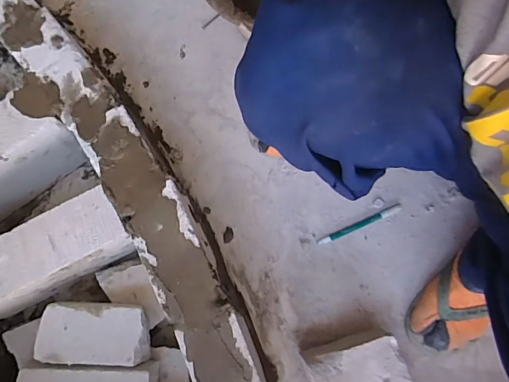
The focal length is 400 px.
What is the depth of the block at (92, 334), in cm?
53.8
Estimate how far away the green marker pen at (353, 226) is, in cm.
64.7
